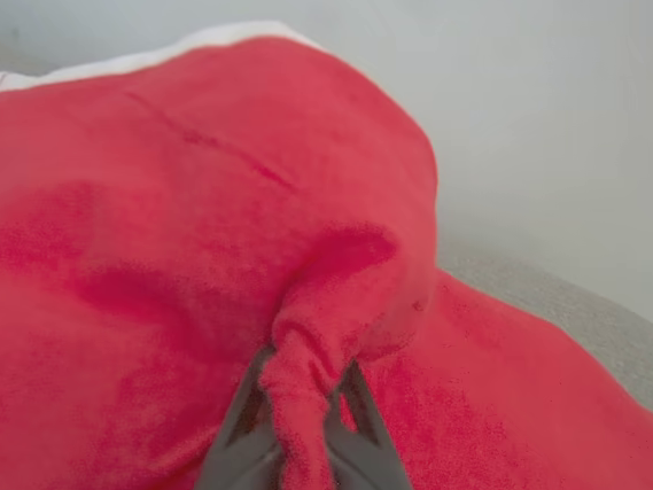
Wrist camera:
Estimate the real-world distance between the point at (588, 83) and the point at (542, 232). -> 4.6in
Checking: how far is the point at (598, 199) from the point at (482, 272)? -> 7.2in
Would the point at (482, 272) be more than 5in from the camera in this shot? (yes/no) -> yes
